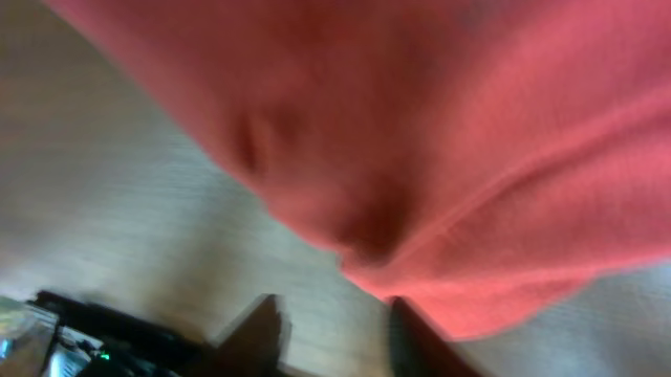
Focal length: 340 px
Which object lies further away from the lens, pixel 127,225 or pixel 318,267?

Pixel 127,225

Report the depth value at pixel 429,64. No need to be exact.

11 cm

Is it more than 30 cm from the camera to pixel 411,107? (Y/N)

N

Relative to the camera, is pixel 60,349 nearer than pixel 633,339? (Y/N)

N

